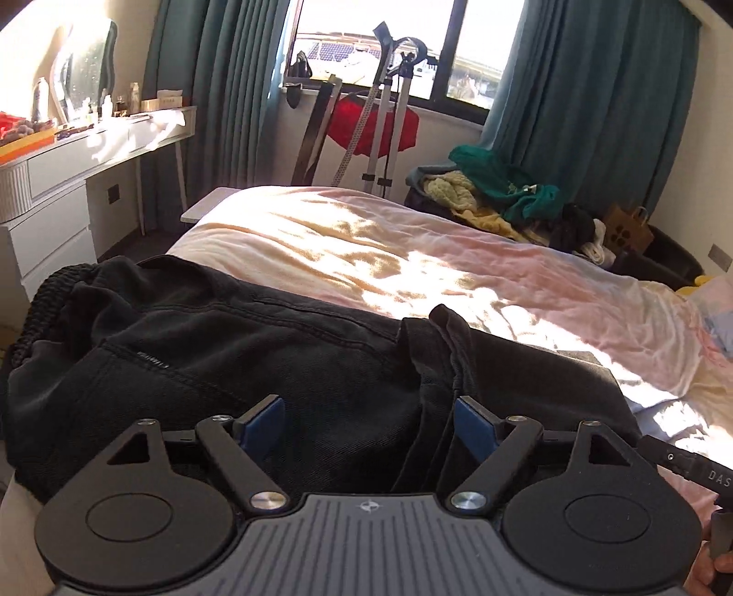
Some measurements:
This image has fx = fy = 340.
Of the bed at x=412, y=257 and pixel x=440, y=75, the camera is farther from pixel x=440, y=75.
Looking at the black trousers at x=238, y=362 and pixel x=283, y=47, the one further back is pixel x=283, y=47.
The distance between the camera and pixel x=588, y=433 comes out to 0.079 m.
Between pixel x=84, y=221 and pixel x=407, y=552, the lens is nearest to pixel x=407, y=552.
When pixel x=106, y=495 and pixel x=205, y=115 are compared by distance to the camera, the closer is pixel x=106, y=495.
Measured in 3D, the distance from the black trousers at x=238, y=362 to pixel x=588, y=433 is 0.223 m.
